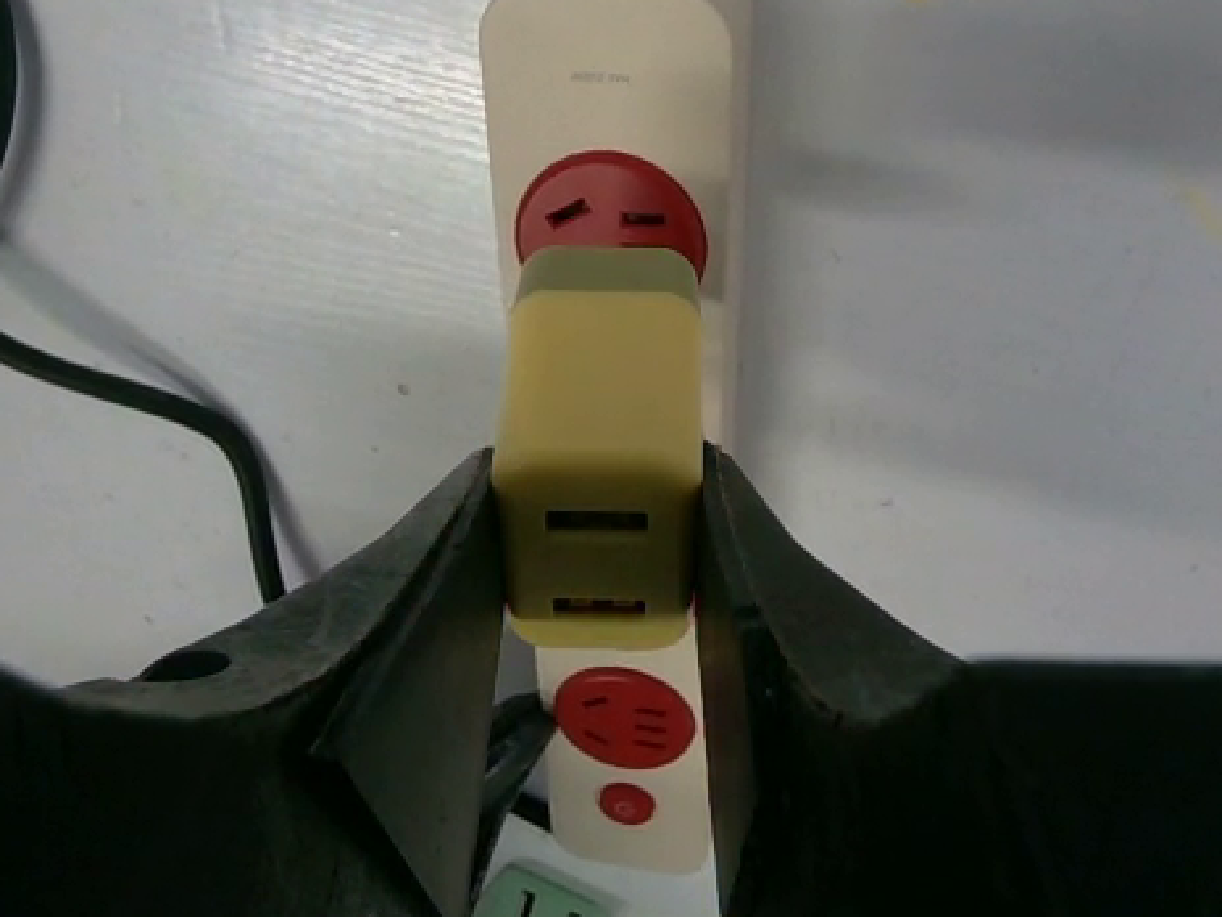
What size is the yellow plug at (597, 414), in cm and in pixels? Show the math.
Actual size ~ 5.6 cm
Edges: (597, 249), (597, 646)
Apparent size = 646 - 249 = 397 px
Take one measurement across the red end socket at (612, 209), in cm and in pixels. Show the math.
Actual size ~ 3.3 cm
Edges: (521, 200), (702, 219)
Apparent size = sqrt((702 - 521)**2 + (219 - 200)**2) = 182 px
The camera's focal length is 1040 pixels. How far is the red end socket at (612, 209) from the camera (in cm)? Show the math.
Distance from the camera = focal length * actual size / apparent size = 1040 * 3.3 / 182 = 18.9 cm
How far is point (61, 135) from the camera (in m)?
0.241
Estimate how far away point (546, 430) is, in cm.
12.8
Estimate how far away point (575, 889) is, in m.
0.362
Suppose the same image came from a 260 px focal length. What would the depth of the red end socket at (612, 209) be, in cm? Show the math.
Distance from the camera = focal length * actual size / apparent size = 260 * 3.3 / 182 = 4.7 cm
